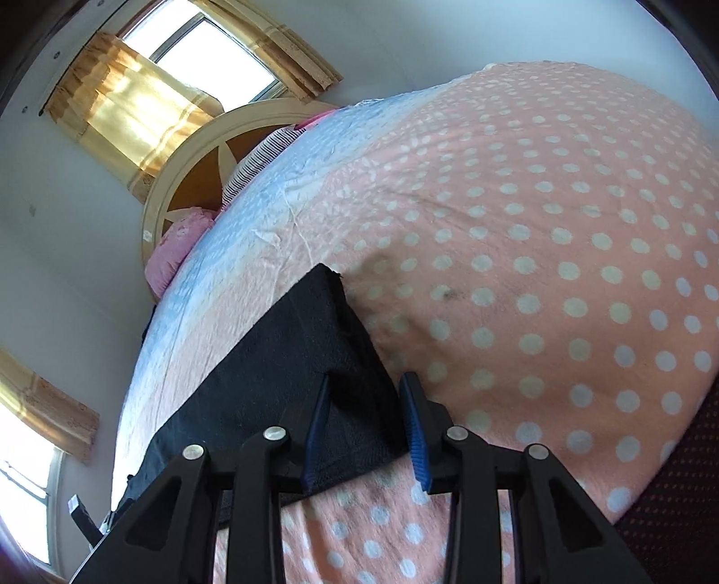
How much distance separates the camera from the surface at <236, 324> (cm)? about 28.3 centimetres
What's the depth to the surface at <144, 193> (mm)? about 1349 millimetres
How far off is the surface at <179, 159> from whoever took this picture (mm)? about 1316 millimetres
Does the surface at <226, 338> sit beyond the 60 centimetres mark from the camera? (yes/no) no
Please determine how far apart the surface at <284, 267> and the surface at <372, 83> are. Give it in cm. about 192.3 centimetres
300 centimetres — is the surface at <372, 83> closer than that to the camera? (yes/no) yes
